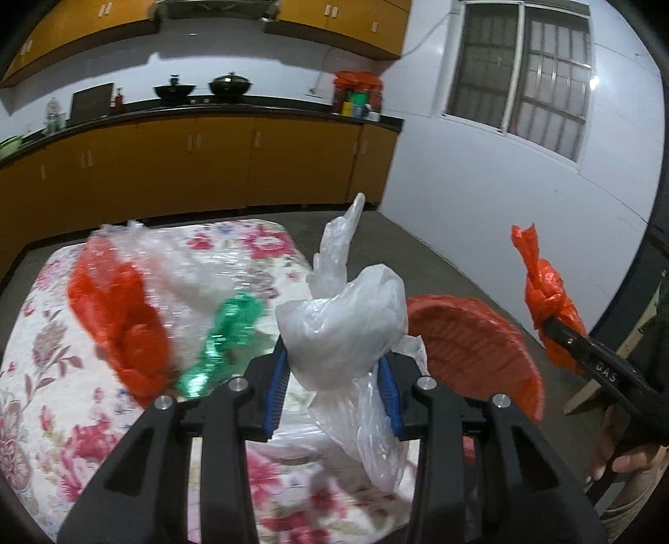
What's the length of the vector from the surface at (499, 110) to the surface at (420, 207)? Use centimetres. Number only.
100.2
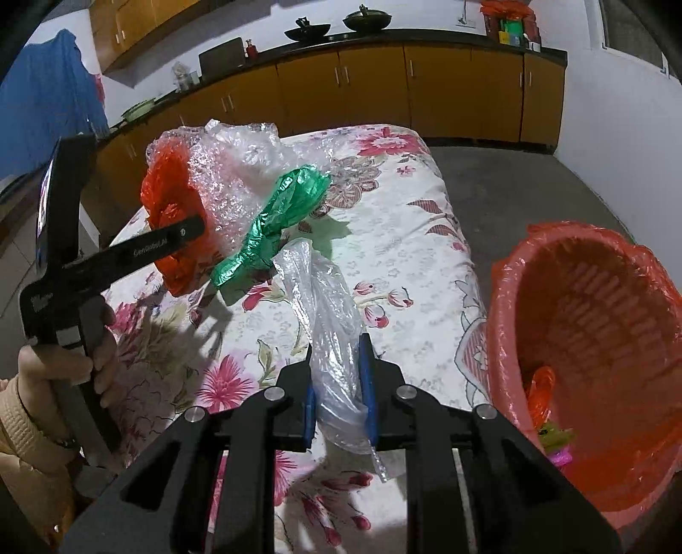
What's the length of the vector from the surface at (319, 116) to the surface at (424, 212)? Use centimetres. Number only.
152.6
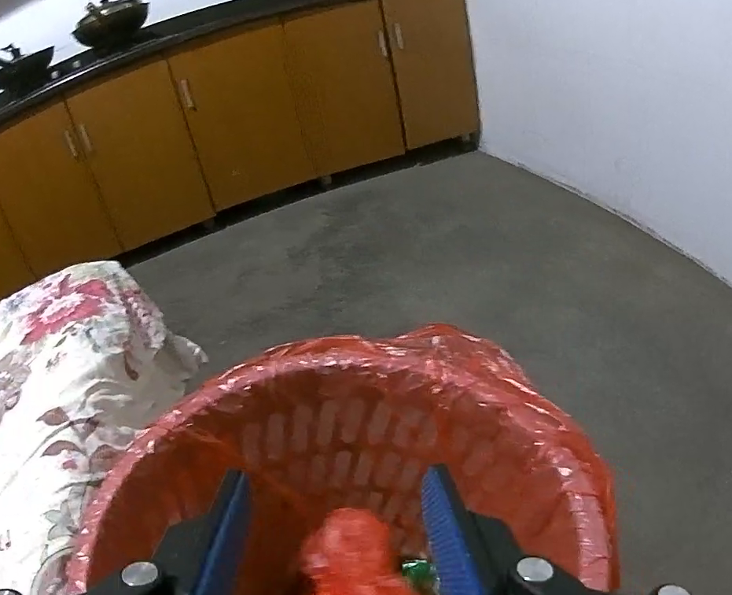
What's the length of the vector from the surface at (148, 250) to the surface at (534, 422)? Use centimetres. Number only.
180.5
